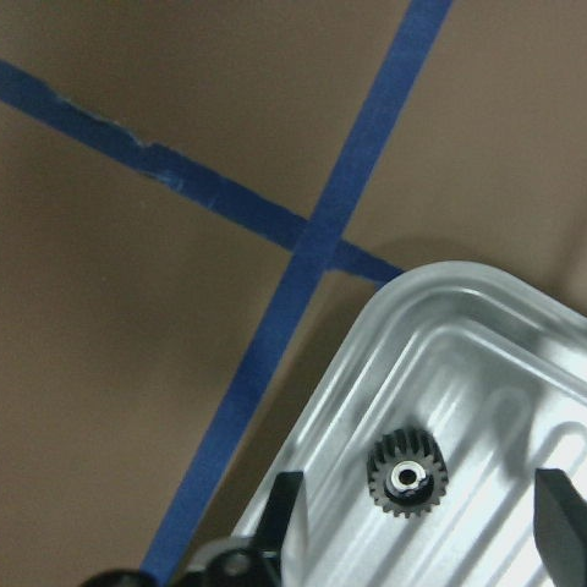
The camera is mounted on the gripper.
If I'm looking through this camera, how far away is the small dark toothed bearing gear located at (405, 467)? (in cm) 15.1 centimeters.
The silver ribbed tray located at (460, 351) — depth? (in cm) 15.6 centimeters.
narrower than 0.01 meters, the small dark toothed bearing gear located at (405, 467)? No.
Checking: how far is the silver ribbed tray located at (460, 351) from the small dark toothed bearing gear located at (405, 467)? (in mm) 34 millimeters.
